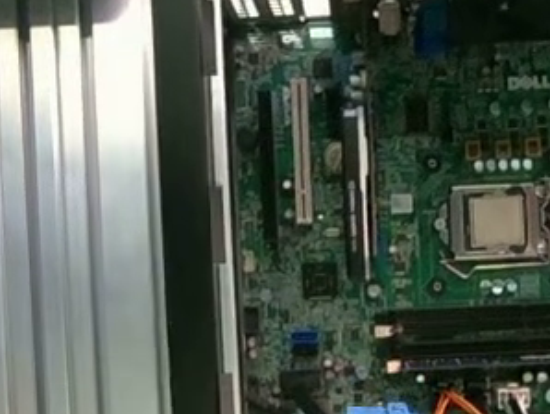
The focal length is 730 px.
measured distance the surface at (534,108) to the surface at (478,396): 7.0 inches
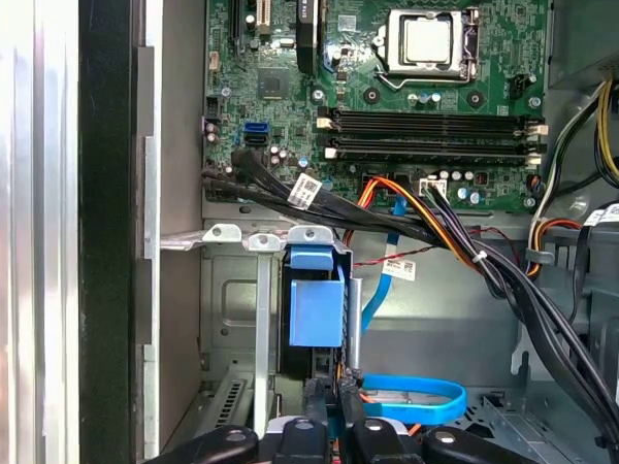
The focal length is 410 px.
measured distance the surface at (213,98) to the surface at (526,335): 10.3 inches
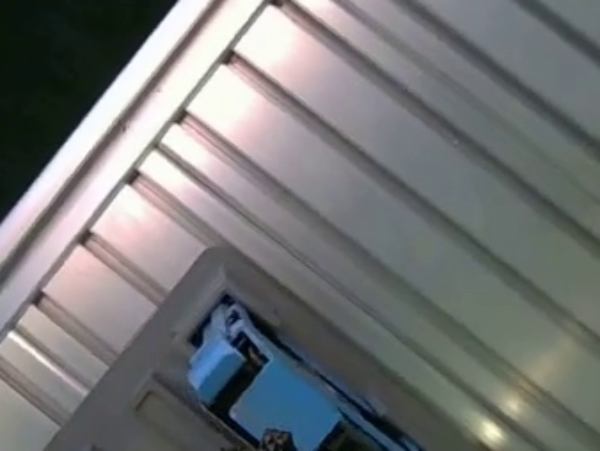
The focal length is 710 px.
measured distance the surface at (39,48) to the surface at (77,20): 3.1 inches
